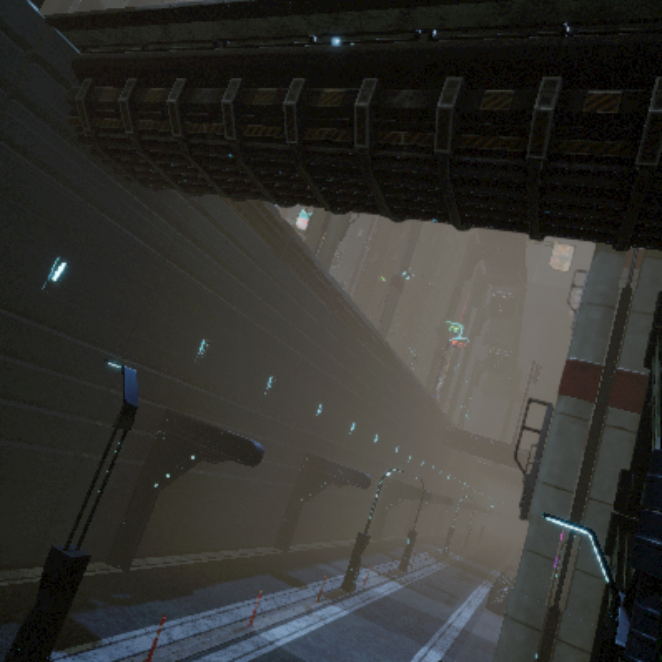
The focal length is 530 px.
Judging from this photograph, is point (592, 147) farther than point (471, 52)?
No

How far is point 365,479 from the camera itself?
26397 mm

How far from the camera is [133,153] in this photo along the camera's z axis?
38.5 feet

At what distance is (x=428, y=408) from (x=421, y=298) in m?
26.6

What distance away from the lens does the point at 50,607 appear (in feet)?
27.2

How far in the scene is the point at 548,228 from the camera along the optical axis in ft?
30.5

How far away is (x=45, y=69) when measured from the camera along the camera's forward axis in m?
11.1

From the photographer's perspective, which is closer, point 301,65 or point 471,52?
point 471,52

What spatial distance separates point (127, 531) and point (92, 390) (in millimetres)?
5061

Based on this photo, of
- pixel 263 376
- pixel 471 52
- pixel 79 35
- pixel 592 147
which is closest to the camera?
pixel 592 147

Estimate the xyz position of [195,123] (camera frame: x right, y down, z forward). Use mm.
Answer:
(-2659, -4025, 10077)

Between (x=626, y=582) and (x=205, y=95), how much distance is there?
10.3 meters

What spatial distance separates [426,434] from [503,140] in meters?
47.9

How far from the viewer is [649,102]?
22.9 ft

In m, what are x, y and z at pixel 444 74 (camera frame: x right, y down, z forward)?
(1.71, -3.93, 8.16)

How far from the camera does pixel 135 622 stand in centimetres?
1291

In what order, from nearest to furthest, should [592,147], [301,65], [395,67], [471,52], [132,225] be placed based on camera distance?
[592,147] < [471,52] < [395,67] < [301,65] < [132,225]

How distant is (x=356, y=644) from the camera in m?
17.4

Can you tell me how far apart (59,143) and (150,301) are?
5.30 metres

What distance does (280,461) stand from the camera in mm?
25931

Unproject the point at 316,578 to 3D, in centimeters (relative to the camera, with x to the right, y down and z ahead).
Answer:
(-72, 1098, 2400)

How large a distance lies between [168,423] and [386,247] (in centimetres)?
4675

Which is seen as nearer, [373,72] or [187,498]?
[373,72]
